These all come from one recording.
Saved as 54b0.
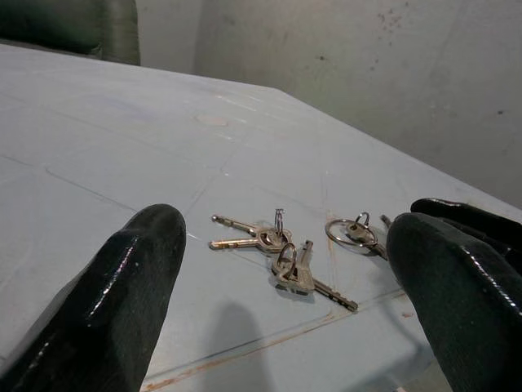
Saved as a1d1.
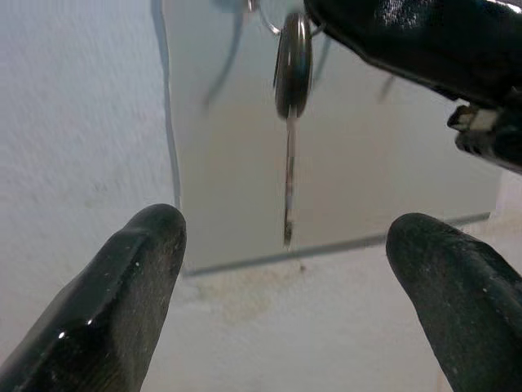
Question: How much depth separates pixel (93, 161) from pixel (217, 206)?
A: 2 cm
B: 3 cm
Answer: B

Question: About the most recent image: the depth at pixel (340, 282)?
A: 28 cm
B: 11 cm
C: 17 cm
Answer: A

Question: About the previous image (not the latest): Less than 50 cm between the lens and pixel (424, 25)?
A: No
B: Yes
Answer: A

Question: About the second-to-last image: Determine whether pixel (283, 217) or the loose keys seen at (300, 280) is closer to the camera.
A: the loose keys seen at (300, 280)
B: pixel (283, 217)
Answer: A

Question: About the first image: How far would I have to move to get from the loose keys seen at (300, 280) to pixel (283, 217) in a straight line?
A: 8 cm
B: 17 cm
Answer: A

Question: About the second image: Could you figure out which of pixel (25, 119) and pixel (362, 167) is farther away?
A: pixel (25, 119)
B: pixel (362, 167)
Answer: B

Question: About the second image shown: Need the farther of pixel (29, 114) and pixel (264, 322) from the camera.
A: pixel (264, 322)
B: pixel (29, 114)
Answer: A

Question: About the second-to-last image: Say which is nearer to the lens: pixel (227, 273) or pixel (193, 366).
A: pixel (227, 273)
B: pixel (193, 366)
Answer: B

